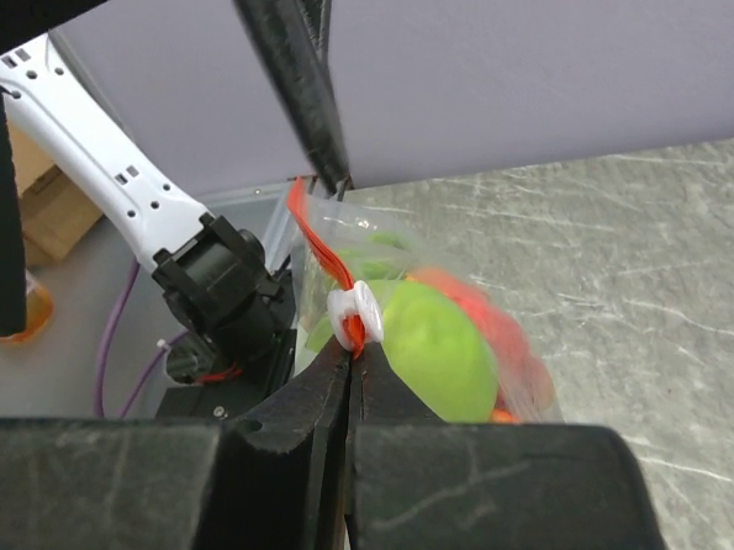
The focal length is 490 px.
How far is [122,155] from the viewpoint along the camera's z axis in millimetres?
373

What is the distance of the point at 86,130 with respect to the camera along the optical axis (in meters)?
0.36

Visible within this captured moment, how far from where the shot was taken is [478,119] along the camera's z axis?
595 mm

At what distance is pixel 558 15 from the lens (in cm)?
50.2

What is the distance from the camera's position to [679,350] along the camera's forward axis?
1.243 ft

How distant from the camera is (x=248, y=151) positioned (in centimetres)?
68.9

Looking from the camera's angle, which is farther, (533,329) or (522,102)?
(522,102)

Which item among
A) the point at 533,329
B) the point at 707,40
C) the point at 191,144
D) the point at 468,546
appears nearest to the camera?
the point at 468,546

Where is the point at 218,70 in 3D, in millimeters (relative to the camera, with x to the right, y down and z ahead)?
(-184, -254, 604)

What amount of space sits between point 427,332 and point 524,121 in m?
0.50

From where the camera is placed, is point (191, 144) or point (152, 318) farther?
point (191, 144)

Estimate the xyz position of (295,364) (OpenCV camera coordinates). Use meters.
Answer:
(-0.071, 0.089, 0.484)

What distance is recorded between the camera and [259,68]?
59.8 centimetres

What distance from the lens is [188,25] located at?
567 millimetres

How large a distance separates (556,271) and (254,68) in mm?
430

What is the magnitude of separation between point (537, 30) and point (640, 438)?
41.8cm

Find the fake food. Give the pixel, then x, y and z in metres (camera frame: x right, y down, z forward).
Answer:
(441, 349), at (0.025, 0.025, 0.165)

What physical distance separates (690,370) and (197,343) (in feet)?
1.47
